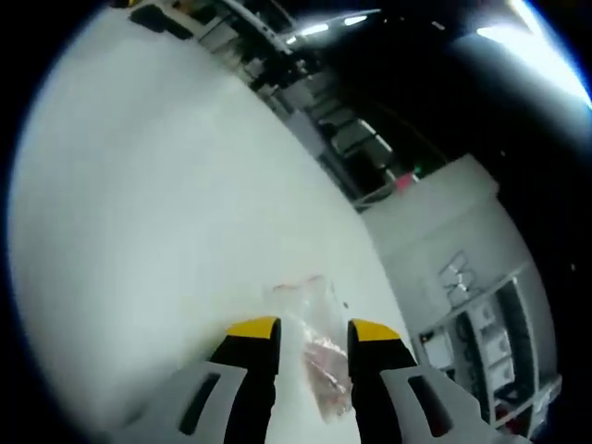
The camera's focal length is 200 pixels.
Pixel [438, 222] is it farther from camera than pixel [442, 335]? Answer in JSON.
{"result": true}
Farther one, pixel [441, 279] or pixel [237, 154]? Answer in JSON.
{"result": "pixel [441, 279]"}
How far does pixel [420, 249] lie from the point of view of this shot, in m? Answer in JSON.
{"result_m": 2.26}
Which object lies further away from the lens, pixel [172, 129] or pixel [219, 319]? Answer in JSON.
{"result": "pixel [172, 129]"}
What distance is there between pixel [441, 279] and pixel [172, 129], in m? Answer in JSON.
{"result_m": 2.67}
Pixel [420, 249] from pixel [237, 154], distance, in m? Answer in JSON.
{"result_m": 2.59}
